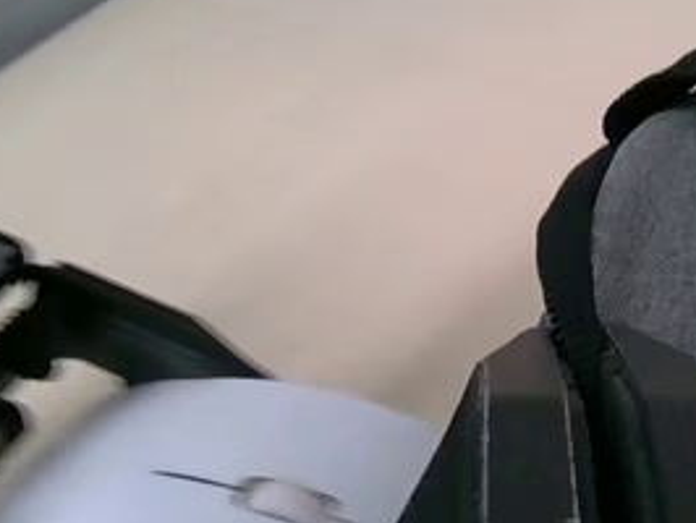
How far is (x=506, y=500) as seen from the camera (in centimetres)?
6.6

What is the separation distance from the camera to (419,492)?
70 millimetres

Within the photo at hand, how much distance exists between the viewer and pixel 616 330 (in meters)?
0.089

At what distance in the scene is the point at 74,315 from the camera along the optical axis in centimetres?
24.4

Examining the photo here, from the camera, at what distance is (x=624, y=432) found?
7.2cm

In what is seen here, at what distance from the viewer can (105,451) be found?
218 mm

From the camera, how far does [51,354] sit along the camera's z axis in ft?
0.806

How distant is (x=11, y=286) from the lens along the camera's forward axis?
0.789 feet
